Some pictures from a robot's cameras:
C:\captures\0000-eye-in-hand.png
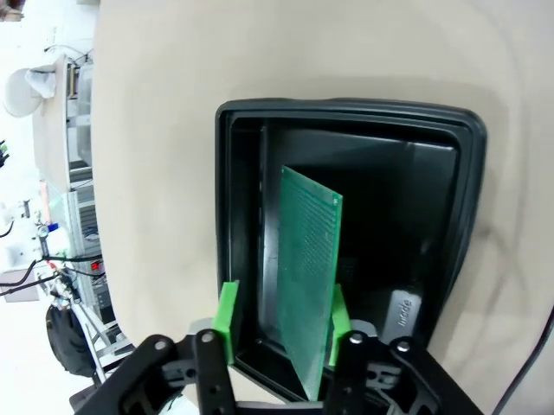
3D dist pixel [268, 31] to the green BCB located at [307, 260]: 0.142 m
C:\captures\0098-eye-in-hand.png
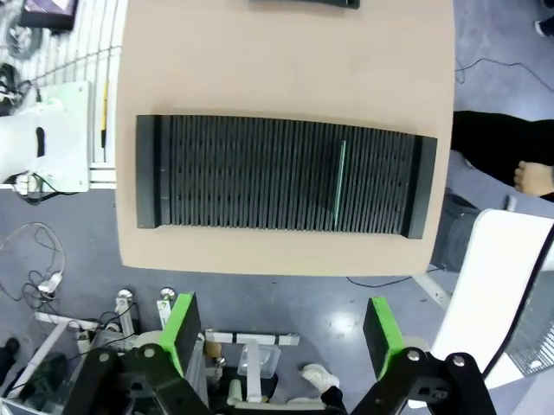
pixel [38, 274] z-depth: 1.441 m
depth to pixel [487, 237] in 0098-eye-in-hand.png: 0.586 m
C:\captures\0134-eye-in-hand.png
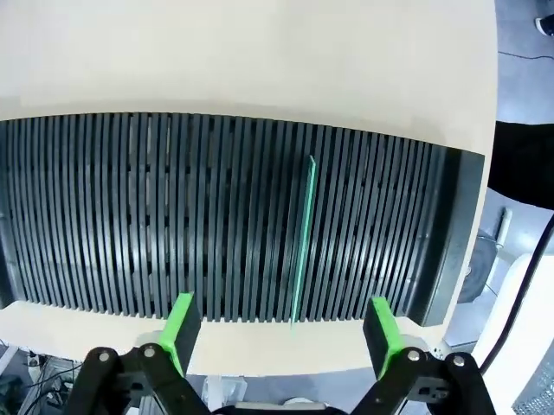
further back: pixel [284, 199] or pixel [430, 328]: pixel [430, 328]
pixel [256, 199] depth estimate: 0.244 m
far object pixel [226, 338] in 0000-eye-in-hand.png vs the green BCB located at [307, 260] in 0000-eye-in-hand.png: the green BCB located at [307, 260] in 0000-eye-in-hand.png
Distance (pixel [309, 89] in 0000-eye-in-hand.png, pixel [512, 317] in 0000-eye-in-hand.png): 0.165 m
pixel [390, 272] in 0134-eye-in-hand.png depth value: 0.279 m
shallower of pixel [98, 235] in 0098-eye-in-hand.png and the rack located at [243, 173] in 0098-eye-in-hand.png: the rack located at [243, 173] in 0098-eye-in-hand.png
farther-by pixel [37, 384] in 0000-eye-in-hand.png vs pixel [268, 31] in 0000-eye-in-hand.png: 1.659 m
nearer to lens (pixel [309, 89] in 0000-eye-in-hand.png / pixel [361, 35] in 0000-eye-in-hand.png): pixel [361, 35] in 0000-eye-in-hand.png
